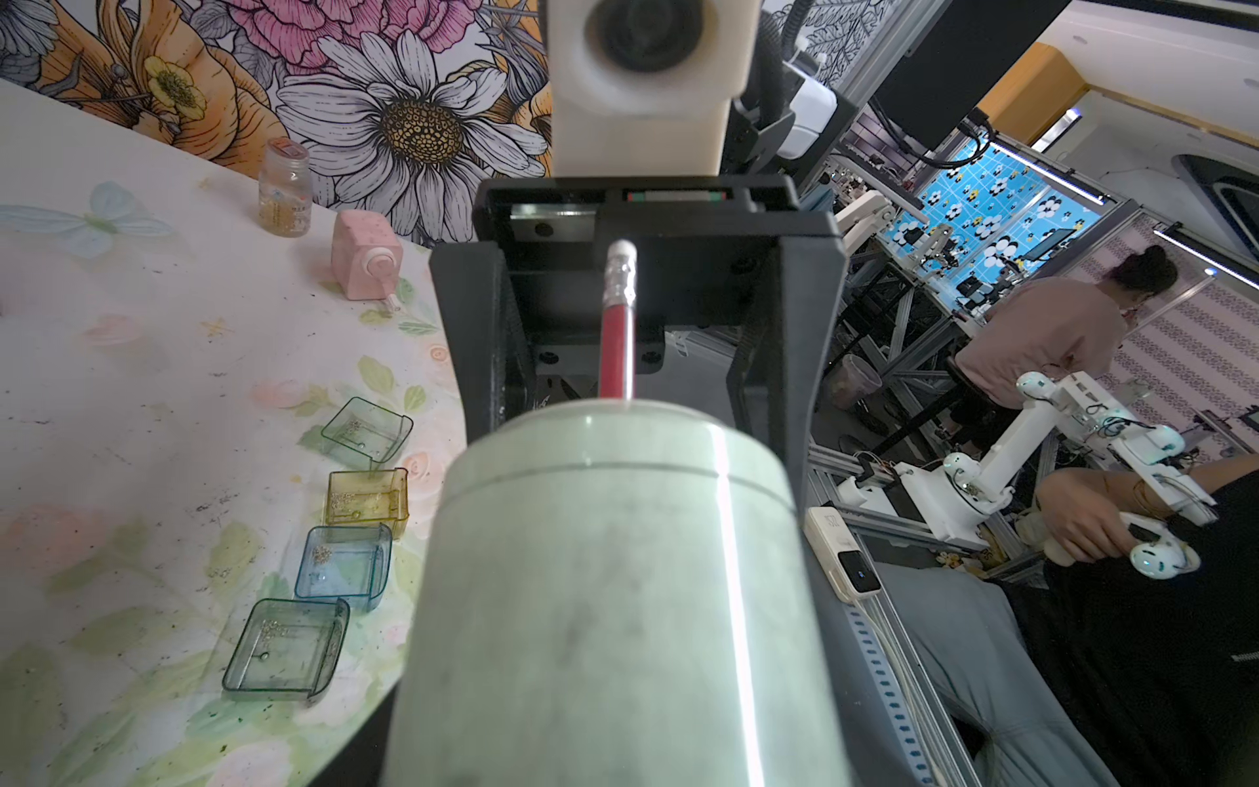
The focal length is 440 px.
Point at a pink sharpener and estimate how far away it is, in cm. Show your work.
Position in the image: (364, 241)
Endpoints: (331, 258), (400, 261)
Size in the image = sqrt((400 - 331)**2 + (261 - 258)**2) = 69 px
Real size ~ 8.3 cm
Depth = focal length * real size / size in the image = 440 * 8.3 / 69 = 52.9 cm
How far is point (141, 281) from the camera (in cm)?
41.9
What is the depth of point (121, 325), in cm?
38.5
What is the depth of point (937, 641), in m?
0.75
